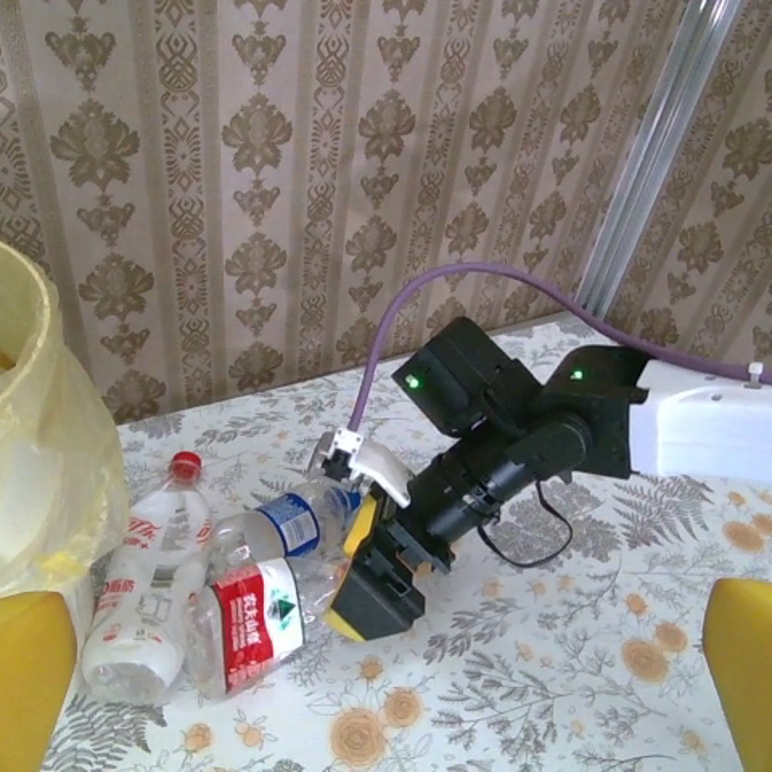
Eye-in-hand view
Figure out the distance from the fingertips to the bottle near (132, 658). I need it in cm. 40.7
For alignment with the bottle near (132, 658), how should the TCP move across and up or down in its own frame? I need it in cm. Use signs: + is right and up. (-16.9, -28.5)
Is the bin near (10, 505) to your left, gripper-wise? Yep.
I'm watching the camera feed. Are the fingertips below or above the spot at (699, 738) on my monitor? Above.
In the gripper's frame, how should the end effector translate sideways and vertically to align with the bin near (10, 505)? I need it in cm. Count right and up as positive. (-17.0, -10.3)
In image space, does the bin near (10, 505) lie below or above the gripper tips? Above.
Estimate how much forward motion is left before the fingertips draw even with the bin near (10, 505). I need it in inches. 6.5
